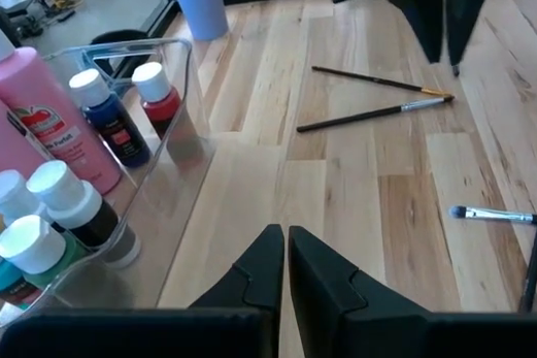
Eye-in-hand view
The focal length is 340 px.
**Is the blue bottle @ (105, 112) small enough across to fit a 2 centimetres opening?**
nope

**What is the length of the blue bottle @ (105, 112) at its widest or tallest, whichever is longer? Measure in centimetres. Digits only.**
10.1

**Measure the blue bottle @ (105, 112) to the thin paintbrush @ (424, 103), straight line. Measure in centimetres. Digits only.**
30.1

